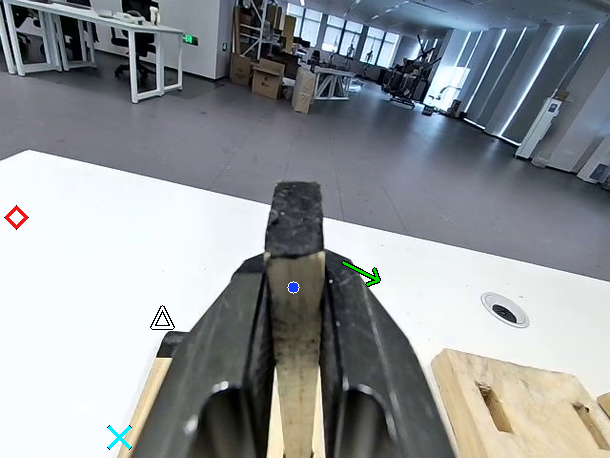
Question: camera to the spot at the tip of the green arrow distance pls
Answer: It's roughly 36.2 cm from the lens.

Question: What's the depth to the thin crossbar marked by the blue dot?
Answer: Maybe 6.8 cm.

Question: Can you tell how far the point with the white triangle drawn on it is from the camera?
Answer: Its depth is about 25.1 cm.

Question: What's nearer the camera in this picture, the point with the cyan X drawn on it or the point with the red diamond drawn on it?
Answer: It's the point with the cyan X drawn on it.

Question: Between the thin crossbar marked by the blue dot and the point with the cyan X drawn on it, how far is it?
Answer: Roughly 19.0 cm.

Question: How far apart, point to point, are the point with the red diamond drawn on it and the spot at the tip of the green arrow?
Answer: The distance is about 40.9 cm.

